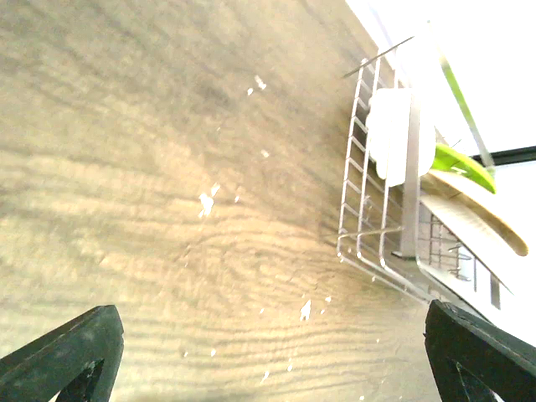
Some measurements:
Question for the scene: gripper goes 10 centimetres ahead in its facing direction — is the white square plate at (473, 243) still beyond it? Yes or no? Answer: yes
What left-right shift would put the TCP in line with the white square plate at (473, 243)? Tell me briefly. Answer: Close to 25.1 centimetres to the right.
